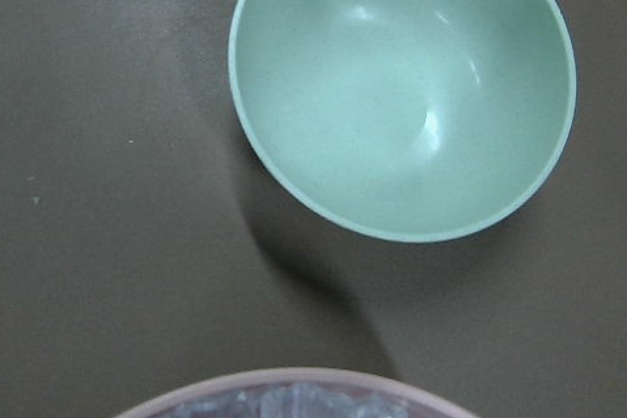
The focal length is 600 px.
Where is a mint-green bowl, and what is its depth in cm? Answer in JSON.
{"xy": [401, 55], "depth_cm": 28.5}
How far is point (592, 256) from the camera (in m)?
0.282
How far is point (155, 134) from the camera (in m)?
0.270
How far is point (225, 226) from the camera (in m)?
0.266
